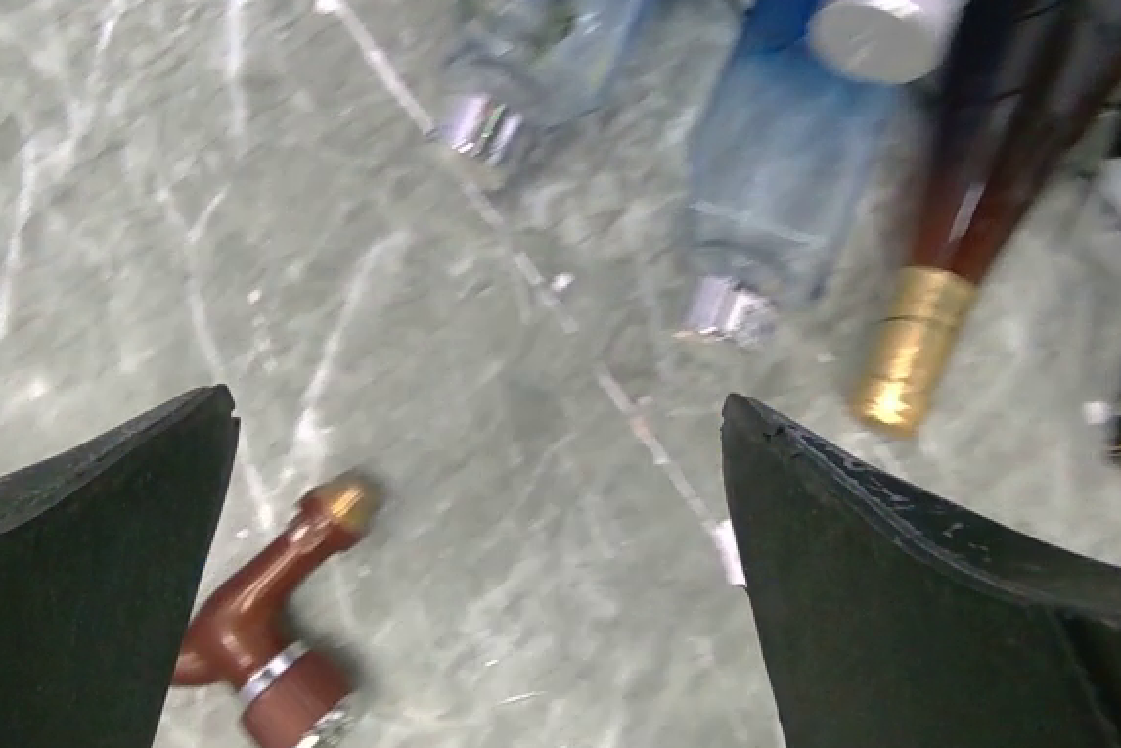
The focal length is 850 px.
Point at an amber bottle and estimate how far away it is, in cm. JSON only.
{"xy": [1063, 4], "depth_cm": 32.8}
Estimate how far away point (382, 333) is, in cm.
35.0
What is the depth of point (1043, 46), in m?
0.329
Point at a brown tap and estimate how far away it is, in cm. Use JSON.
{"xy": [239, 651], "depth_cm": 30.2}
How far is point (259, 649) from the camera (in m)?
0.303
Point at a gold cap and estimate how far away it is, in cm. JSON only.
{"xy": [930, 308], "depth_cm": 32.0}
